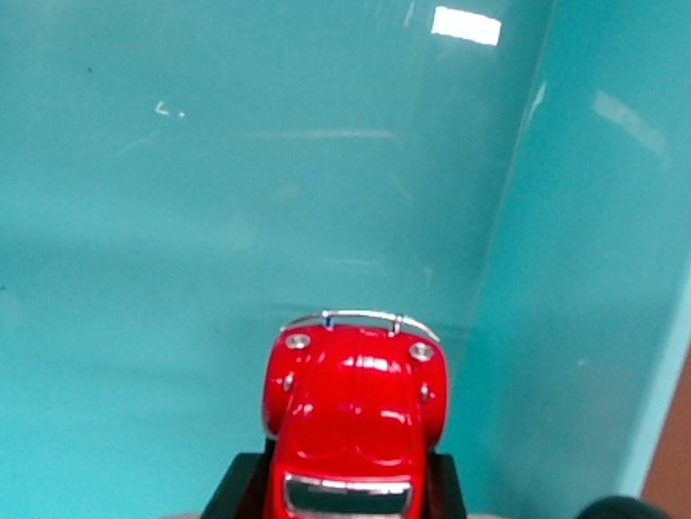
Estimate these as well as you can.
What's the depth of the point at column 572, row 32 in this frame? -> It's roughly 17.8 centimeters from the lens.
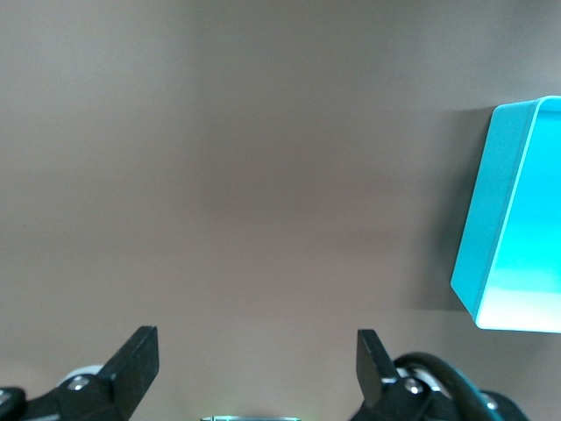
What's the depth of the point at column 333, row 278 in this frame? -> It's roughly 57.0 centimeters from the lens.
